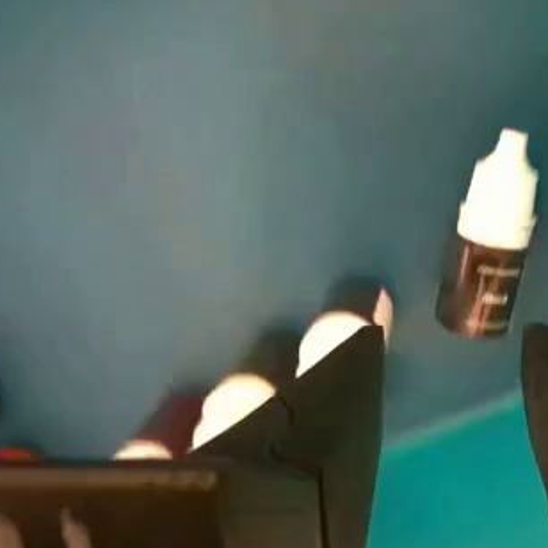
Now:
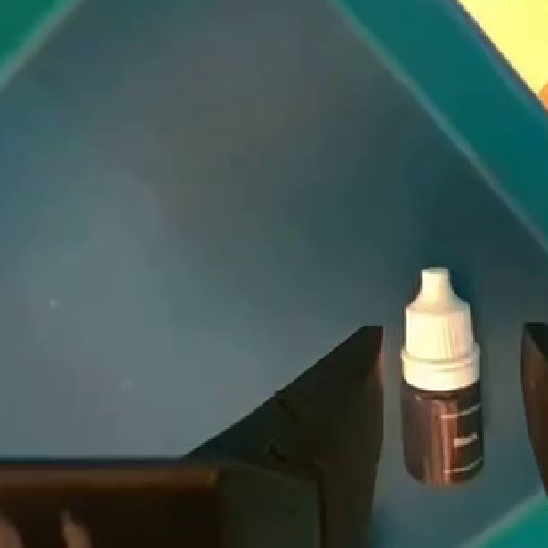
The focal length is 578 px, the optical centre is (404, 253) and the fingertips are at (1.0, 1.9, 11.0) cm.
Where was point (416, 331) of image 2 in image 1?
[481, 186]
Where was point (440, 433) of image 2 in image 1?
[476, 287]
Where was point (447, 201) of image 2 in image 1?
[540, 75]
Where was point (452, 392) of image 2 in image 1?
[499, 251]
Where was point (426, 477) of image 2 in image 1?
[455, 326]
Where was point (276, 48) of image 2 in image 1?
out of view
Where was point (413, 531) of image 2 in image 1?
[428, 380]
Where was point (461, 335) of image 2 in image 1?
[523, 199]
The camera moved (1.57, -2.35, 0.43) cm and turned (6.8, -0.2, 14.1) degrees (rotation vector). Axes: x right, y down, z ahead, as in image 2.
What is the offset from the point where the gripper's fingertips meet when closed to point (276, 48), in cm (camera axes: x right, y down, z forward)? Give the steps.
Same point in image 1: out of view, so can't triangulate
Depth by eye ≈ 12.6 cm
Right of the camera = (x − centre x) × depth ÷ focal length = (276 − 404) × 12.6 ÷ 578 = -2.8 cm
Down from the camera = (y − centre y) × depth ÷ focal length = (48 − 253) × 12.6 ÷ 578 = -4.5 cm
From the fingertips = (right, down, depth) − fingertips = (-2.8, -4.5, 12.6) − (1.0, 1.9, 11.0) = (-3.8, -6.4, 1.6) cm
Between the fingers? no
